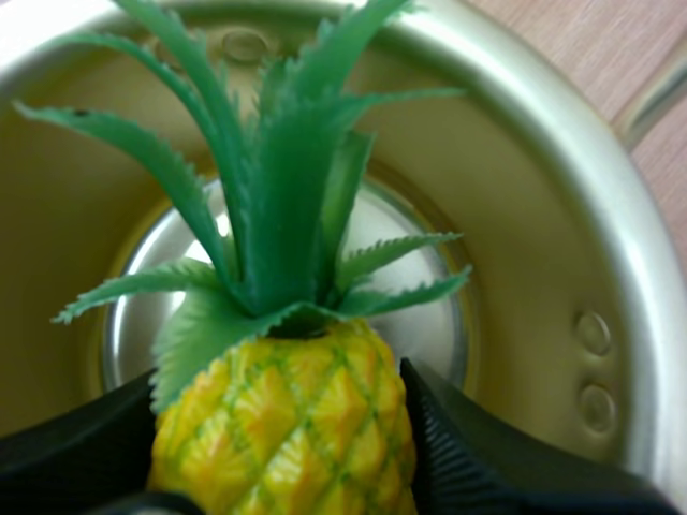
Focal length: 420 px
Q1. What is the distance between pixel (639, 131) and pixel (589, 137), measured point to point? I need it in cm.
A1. 10.1

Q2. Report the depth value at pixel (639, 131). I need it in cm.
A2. 14.8

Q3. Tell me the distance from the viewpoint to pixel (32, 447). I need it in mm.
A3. 66

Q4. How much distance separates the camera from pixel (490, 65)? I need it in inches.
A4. 2.9

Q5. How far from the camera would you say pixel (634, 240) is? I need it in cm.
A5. 7.1

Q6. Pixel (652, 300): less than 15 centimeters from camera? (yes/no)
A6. yes

